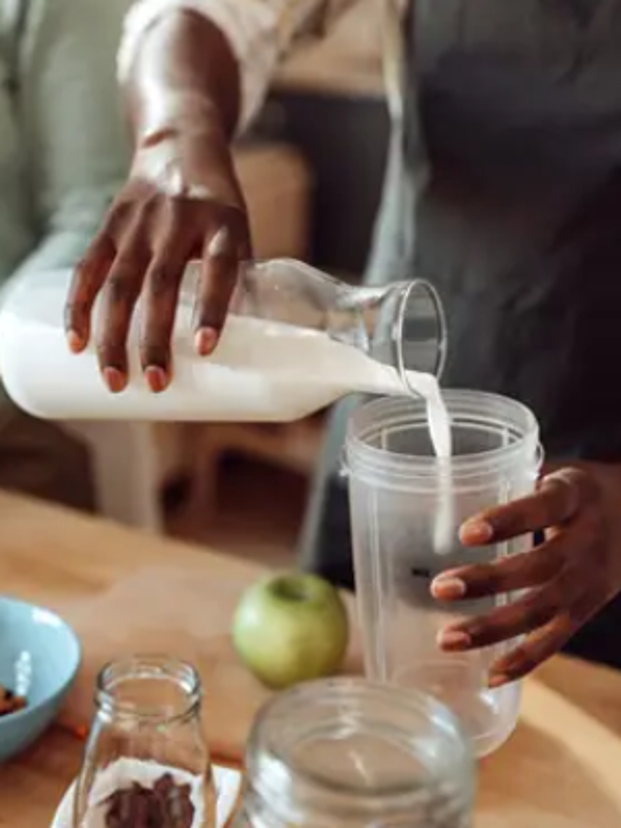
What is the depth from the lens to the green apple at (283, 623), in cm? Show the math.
Edges: (231, 629), (349, 629)
Physical size across the view ~ 9.1 cm
Apparent size = 349 - 231 = 118 px
Focal length ~ 1460 px
Depth = focal length * physical size / apparent size = 1460 * 9.1 / 118 = 112.6 cm
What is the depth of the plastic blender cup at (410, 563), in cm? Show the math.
Edges: (513, 400), (479, 757)
Physical size across the view ~ 23.7 cm
Apparent size = sqrt((513 - 479)**2 + (757 - 400)**2) = 359 px
Depth = focal length * physical size / apparent size = 1460 * 23.7 / 359 = 96.4 cm
